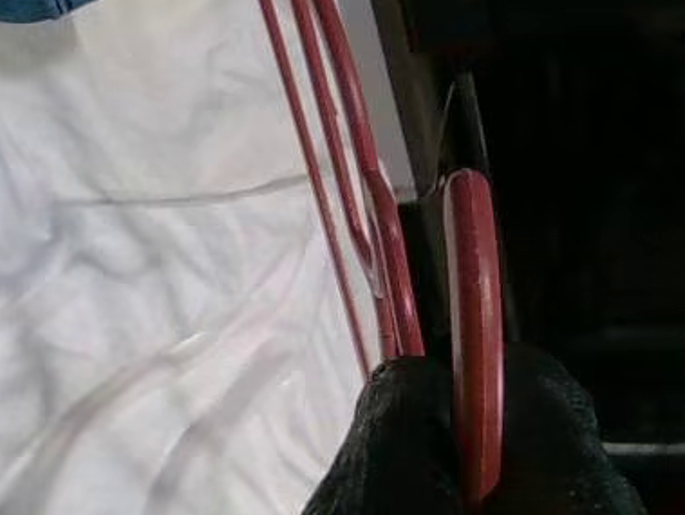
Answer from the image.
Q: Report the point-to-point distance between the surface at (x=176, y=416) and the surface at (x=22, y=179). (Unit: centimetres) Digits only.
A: 16.6
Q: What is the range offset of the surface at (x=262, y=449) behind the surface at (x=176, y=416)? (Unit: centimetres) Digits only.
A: 9.0
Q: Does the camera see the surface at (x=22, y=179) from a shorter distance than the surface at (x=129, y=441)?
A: Yes.
